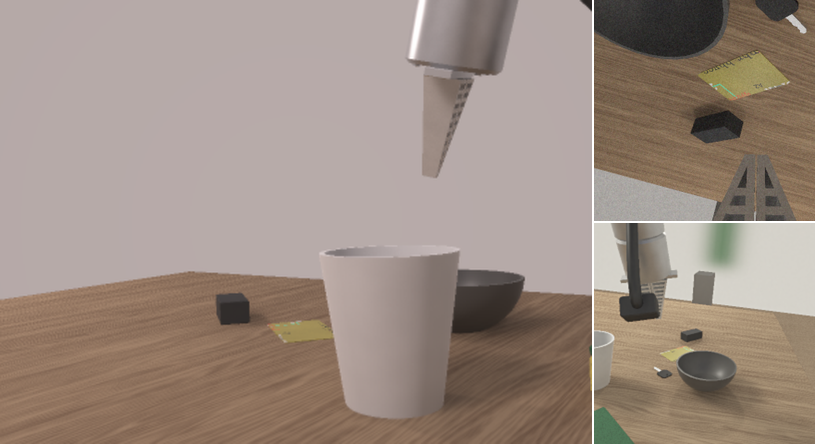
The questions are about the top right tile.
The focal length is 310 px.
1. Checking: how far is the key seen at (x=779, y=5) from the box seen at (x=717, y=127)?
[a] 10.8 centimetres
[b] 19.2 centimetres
b
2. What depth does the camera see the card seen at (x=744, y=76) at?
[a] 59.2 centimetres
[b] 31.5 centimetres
b
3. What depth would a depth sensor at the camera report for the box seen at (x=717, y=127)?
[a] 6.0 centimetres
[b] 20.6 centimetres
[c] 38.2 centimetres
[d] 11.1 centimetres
c
